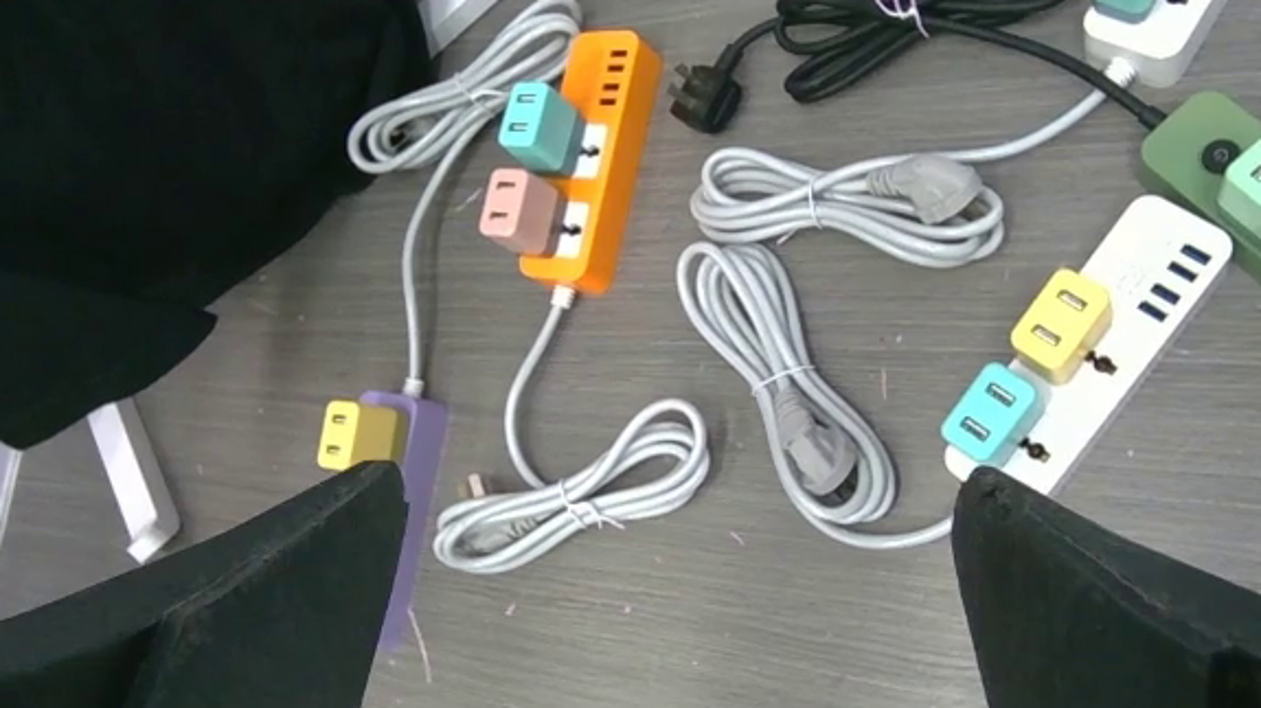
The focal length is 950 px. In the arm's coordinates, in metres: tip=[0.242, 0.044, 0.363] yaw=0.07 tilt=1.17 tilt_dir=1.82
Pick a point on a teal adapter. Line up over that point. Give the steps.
Teal adapter: at (542, 130)
Spot straight below the gripper: (973, 574)
Error right in the picture ≈ -0.206 m
Error up in the picture ≈ 0.247 m
Picture right, in the arm's axes = (cos(yaw), sin(yaw)) = (cos(0.07), sin(0.07)) = (0.998, 0.070)
Picture up, in the arm's axes = (-sin(yaw), cos(yaw)) = (-0.070, 0.998)
Move = error right × picture right + error up × picture up = -0.206 × (0.998, 0.070) + 0.247 × (-0.070, 0.998) = (-0.223, 0.232) m
New position = tip + move = (0.242, 0.044) + (-0.223, 0.232) = (0.019, 0.276) m
Length of the move = √((-0.223)² + 0.232²) = 0.322 m
Lined up before moving (within 0.02 m)? 0.322 ≥ 0.02, so no
